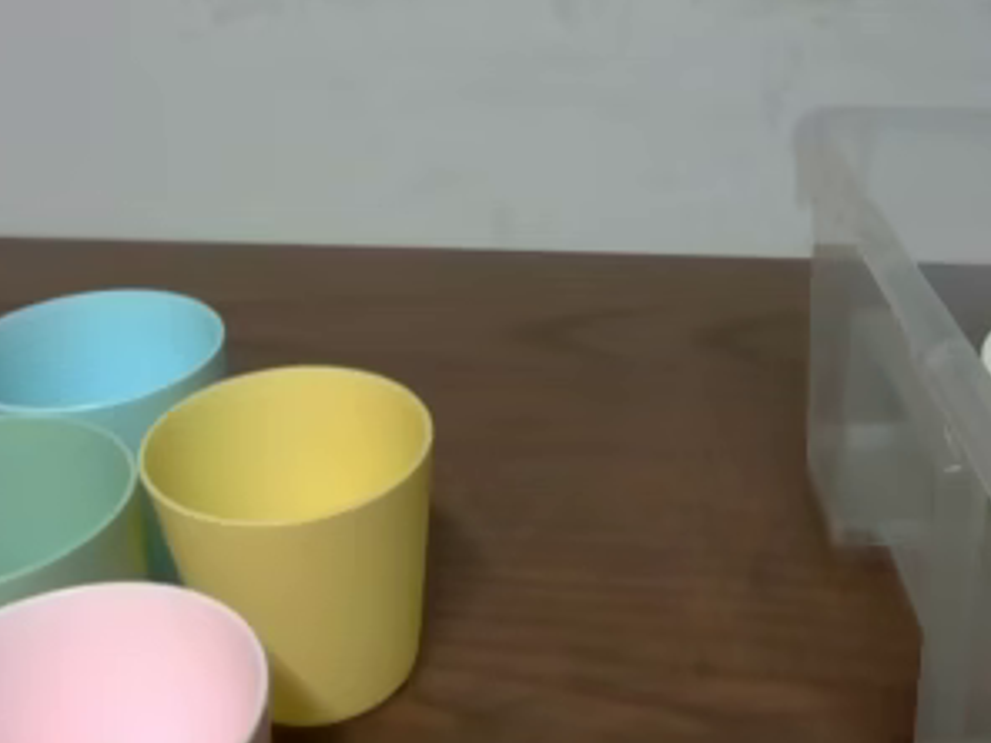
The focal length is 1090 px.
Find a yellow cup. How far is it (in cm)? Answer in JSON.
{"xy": [289, 456], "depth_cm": 33.3}
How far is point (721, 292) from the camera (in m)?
0.575
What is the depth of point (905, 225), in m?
0.395
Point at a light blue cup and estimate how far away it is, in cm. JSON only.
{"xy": [95, 356], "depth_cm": 35.8}
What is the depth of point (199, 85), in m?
0.560
